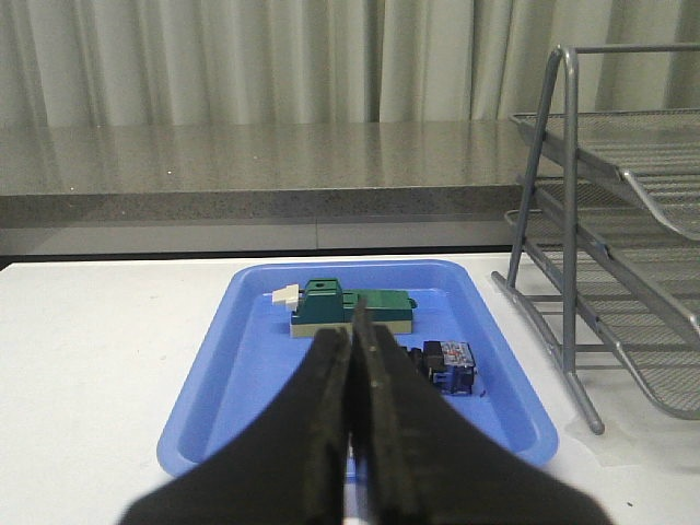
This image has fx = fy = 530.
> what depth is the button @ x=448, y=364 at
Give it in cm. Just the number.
42.9
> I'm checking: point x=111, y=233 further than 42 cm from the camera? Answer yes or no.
Yes
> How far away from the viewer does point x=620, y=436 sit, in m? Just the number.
0.392
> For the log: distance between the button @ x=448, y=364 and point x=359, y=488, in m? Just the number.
0.342
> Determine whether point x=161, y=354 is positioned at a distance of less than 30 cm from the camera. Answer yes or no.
No
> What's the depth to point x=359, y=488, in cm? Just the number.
10.0
